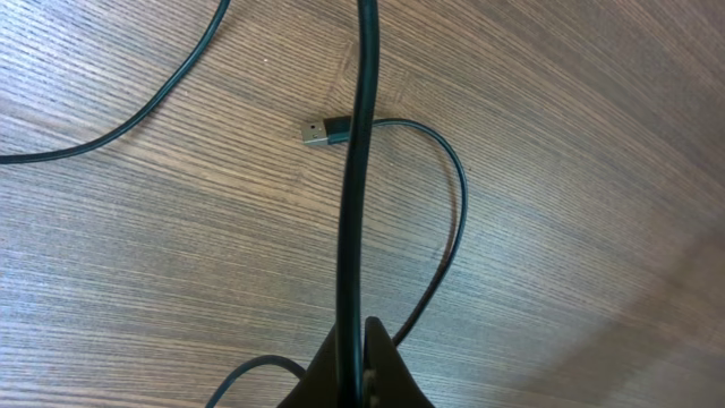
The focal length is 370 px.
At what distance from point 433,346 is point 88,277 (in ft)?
0.695

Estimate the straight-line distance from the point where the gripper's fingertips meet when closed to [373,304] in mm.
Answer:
144

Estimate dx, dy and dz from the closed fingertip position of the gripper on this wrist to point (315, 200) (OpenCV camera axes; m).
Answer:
(-0.026, -0.037, 0.112)

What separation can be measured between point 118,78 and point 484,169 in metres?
0.208

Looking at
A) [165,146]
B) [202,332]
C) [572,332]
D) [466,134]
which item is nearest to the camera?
[165,146]

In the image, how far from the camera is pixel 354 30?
19.4cm

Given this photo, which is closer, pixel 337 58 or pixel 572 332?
pixel 337 58

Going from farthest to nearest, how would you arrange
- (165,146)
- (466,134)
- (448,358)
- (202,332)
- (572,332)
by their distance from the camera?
1. (572,332)
2. (448,358)
3. (466,134)
4. (202,332)
5. (165,146)

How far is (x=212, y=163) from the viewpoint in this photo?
185 millimetres

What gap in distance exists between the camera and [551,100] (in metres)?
0.249

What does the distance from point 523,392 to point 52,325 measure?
32.9cm

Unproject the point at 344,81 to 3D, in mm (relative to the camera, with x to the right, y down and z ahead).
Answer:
(-10, -67, 198)

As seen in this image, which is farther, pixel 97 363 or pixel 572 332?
pixel 572 332

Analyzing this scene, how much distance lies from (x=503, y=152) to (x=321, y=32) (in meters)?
0.139

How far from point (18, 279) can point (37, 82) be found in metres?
0.090

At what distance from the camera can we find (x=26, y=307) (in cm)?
17.1

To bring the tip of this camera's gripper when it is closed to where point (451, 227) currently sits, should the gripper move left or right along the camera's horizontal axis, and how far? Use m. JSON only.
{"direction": "right", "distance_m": 0.059}

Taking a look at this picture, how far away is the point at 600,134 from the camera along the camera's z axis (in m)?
0.271

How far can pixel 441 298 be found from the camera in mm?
254

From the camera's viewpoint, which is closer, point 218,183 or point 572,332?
point 218,183

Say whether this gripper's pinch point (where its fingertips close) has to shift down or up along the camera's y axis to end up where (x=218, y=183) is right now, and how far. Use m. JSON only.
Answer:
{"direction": "up", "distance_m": 0.045}

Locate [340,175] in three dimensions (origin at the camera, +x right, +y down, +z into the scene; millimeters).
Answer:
(-13, -17, 209)

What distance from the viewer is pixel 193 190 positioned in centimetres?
18.5

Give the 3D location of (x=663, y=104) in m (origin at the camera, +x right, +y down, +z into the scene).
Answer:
(0.237, -0.079, 0.287)

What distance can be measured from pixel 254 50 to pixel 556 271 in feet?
0.869

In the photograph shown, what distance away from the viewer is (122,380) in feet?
0.635

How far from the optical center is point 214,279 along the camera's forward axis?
7.80 inches
